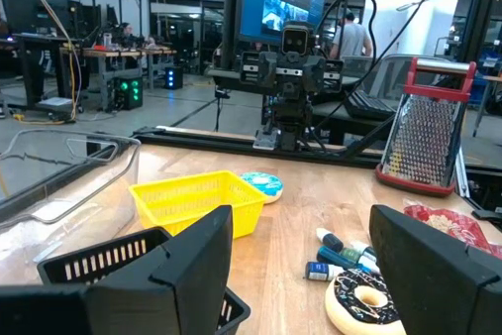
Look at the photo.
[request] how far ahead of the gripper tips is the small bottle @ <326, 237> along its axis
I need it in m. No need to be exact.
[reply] The small bottle @ <326, 237> is 0.27 metres ahead.
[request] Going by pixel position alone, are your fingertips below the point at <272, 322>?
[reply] No.
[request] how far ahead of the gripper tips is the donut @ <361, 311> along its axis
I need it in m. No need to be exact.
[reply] The donut @ <361, 311> is 0.13 metres ahead.
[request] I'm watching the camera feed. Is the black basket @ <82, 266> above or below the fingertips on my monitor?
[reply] In the photo, the black basket @ <82, 266> is below the fingertips.
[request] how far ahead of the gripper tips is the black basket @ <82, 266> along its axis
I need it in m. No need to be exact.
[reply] The black basket @ <82, 266> is 0.14 metres ahead.
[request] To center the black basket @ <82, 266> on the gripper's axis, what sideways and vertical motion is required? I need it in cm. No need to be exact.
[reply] The gripper should go 18 centimetres left and 13 centimetres down.
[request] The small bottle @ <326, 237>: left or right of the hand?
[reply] Confirmed: right.
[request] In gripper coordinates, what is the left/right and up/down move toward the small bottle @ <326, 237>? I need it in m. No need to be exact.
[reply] Aligning the claw with the small bottle @ <326, 237> in the end effector's frame takes 0.06 metres right and 0.18 metres down.
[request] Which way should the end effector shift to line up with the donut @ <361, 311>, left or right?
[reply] For the donut @ <361, 311>, it's right.
